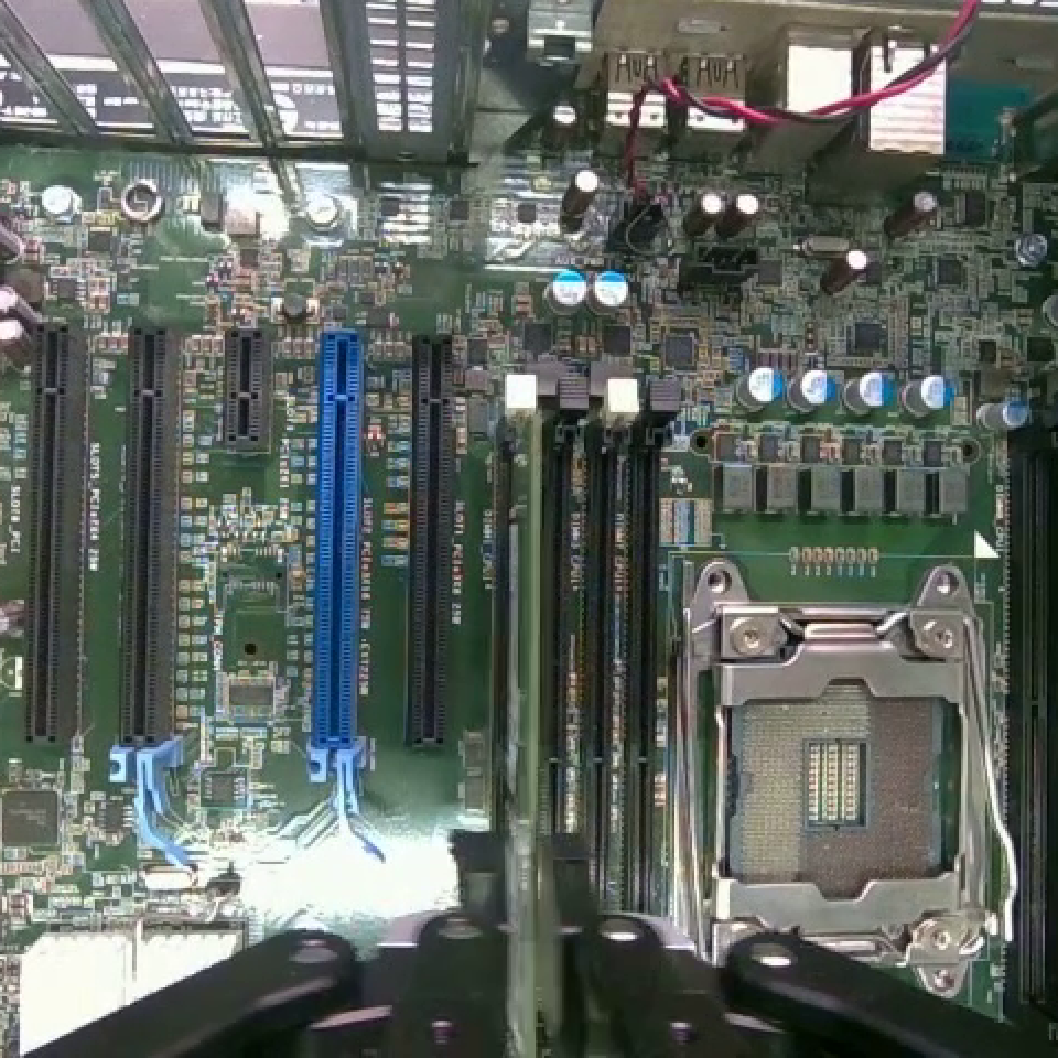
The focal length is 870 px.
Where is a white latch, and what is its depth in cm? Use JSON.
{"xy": [525, 395], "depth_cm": 18.3}
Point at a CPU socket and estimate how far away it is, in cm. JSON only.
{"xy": [836, 761], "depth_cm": 20.3}
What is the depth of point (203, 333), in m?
0.197
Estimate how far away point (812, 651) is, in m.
0.199
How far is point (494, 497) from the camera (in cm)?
20.1
